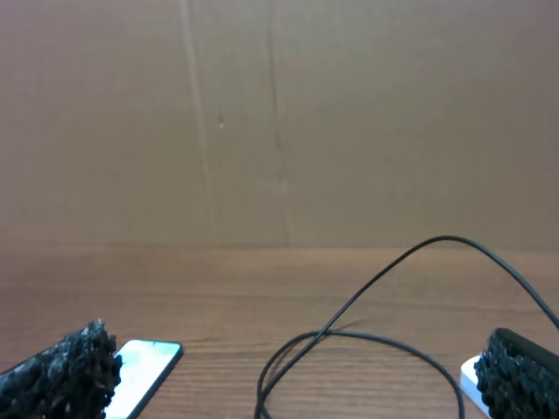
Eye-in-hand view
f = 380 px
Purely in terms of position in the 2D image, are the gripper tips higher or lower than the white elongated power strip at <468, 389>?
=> higher
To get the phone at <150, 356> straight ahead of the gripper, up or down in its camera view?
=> down
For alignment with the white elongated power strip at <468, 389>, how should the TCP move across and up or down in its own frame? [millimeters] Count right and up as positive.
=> (149, -221)
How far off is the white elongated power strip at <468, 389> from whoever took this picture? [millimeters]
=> 342
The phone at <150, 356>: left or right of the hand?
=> left
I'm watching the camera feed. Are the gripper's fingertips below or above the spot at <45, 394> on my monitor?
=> above
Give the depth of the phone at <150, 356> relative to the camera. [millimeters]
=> 420
